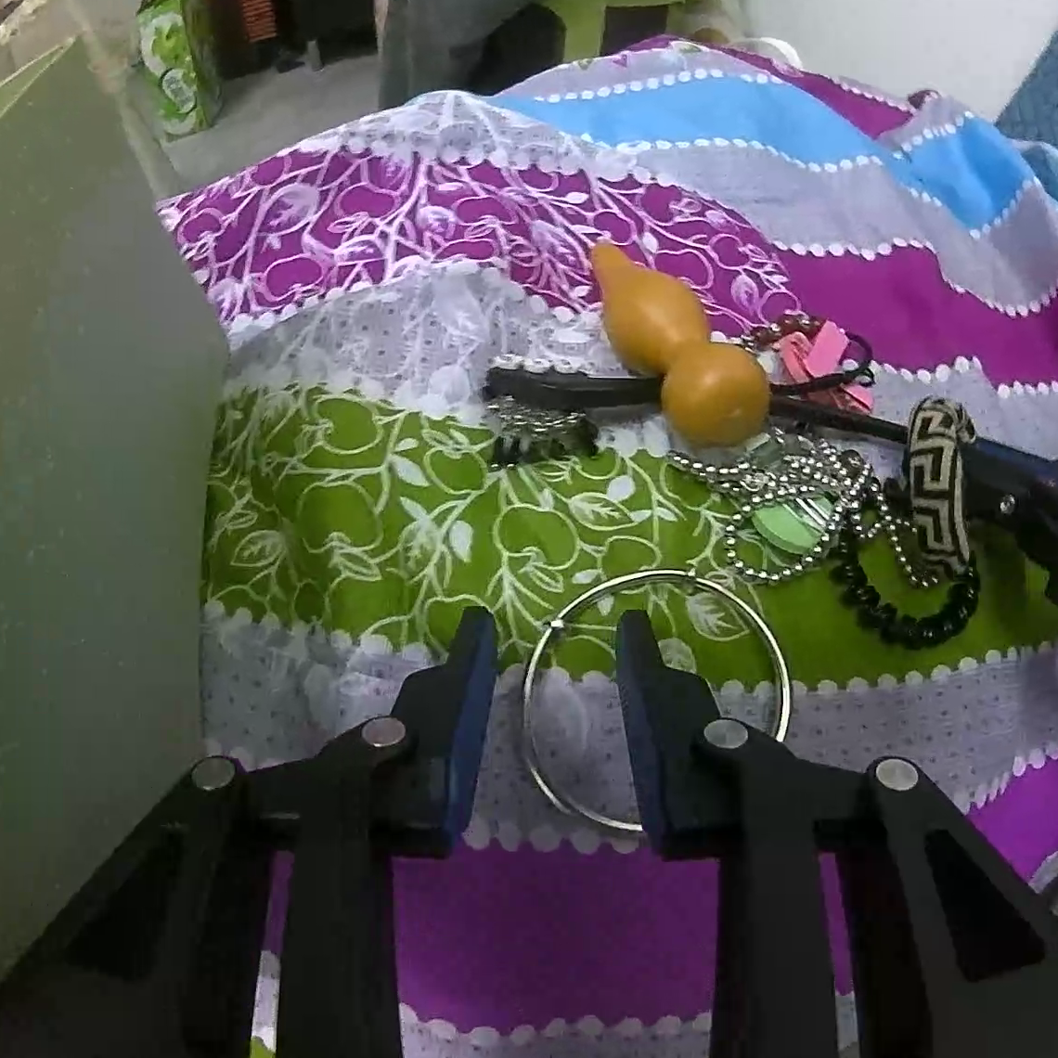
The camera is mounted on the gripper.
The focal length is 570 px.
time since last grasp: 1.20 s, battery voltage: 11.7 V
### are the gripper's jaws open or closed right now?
the jaws are open, with a gap between them.

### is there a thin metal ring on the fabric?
yes, a thin silvery ring is lying on the fabric near the gripper.

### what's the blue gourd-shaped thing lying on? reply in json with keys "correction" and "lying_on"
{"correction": "the gourd-shaped thing is orange, not blue", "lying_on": "a long dark object on the striped fabric"}

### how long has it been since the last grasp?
it's been 1.20 s since the last grasp.

